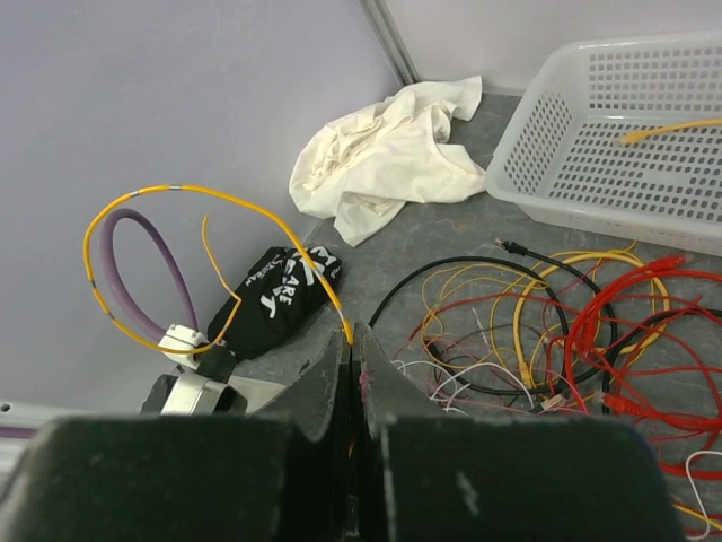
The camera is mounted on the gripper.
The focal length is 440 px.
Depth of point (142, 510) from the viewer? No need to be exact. Around 0.03 m.
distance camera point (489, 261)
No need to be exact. Around 0.61 m.
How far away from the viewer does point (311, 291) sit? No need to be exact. Around 0.69 m.
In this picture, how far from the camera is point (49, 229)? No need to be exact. Around 0.60 m.
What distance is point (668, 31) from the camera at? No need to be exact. Around 0.54 m.
